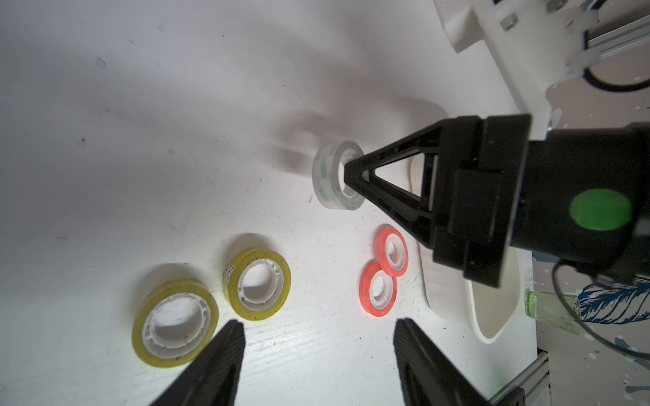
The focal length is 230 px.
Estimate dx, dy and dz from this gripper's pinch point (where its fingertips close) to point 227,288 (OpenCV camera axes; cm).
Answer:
(-6.5, 0.7, 6.2)

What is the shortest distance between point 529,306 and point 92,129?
77.7 centimetres

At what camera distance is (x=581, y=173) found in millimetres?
89

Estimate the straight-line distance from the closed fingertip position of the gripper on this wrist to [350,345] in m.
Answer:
0.17

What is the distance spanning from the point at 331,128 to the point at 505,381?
56.5 cm

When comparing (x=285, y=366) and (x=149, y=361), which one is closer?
(x=149, y=361)

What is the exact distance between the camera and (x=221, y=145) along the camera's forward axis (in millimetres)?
176

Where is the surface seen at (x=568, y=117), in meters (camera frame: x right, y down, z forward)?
(0.670, -0.208, 0.617)

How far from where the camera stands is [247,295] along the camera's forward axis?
0.18m

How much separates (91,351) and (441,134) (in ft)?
0.71

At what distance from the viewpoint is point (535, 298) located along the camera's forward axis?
519 millimetres

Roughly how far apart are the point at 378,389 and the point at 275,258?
196 millimetres

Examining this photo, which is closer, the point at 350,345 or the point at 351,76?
the point at 350,345

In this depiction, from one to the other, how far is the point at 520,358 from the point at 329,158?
25.31 inches

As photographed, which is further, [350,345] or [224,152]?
[350,345]

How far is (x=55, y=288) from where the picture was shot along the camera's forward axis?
4.84 inches

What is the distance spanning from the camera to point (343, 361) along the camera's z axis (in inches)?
8.91

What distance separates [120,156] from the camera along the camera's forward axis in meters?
0.14

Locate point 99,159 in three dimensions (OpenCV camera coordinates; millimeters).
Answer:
(-133, -22, 136)

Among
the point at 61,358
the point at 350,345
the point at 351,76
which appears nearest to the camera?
the point at 61,358

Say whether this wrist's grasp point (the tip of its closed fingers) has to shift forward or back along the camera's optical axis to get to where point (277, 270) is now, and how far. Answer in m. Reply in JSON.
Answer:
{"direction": "forward", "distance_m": 0.086}

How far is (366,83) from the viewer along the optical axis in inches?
10.76

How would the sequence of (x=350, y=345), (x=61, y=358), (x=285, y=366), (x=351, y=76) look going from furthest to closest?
(x=351, y=76), (x=350, y=345), (x=285, y=366), (x=61, y=358)

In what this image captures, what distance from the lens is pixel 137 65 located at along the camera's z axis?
0.15 metres

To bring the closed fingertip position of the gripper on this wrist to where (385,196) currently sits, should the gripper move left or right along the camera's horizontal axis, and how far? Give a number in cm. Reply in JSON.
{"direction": "right", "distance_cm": 3.6}

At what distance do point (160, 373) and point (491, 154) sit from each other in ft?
0.71

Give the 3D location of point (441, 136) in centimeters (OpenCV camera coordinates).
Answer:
(5.4, -2.7, 10.3)
